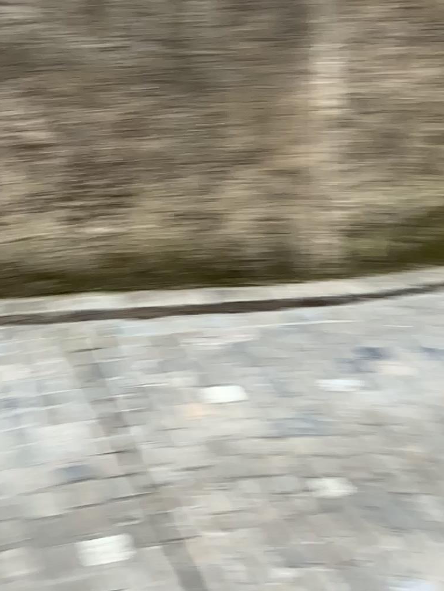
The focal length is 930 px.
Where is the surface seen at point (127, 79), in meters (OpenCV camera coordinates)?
(-0.33, -0.76, 3.24)

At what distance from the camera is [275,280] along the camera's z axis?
11.9ft

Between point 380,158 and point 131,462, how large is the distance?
172 cm

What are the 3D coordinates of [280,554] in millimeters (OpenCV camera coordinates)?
(130, 582, 2137)

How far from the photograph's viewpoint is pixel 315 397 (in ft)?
9.28

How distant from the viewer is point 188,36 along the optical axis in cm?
325

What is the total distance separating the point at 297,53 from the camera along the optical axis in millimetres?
3363

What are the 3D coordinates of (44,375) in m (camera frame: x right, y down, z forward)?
(-0.55, 0.25, 2.88)

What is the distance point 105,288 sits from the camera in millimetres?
3469

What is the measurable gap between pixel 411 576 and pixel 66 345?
1434 mm

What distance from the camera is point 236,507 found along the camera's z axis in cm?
230

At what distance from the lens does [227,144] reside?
134 inches

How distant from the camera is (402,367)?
3.04 metres

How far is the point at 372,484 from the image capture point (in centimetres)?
240
